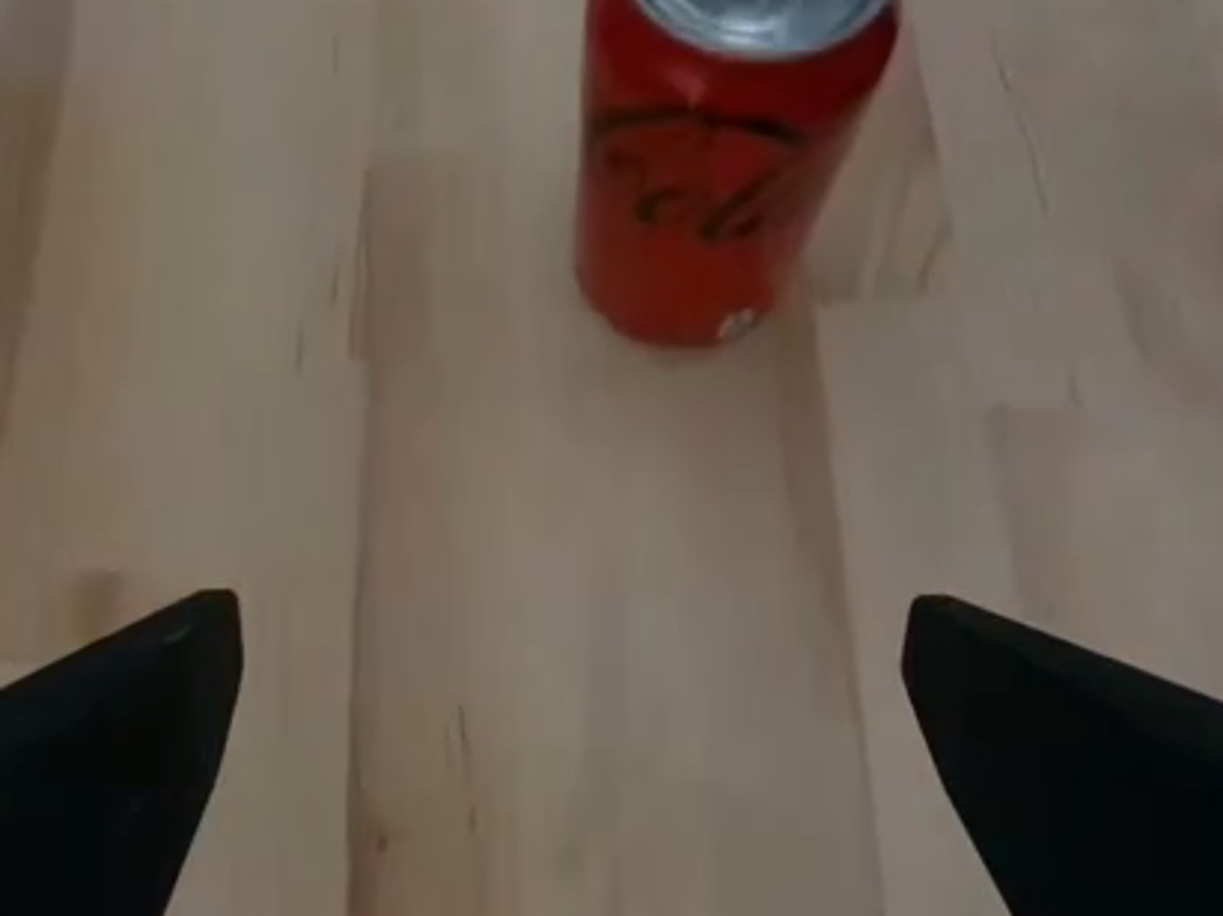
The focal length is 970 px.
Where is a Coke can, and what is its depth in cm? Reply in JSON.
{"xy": [742, 19], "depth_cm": 18.6}
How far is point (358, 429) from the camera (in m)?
0.294
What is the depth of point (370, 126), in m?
0.329
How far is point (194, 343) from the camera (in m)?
0.306
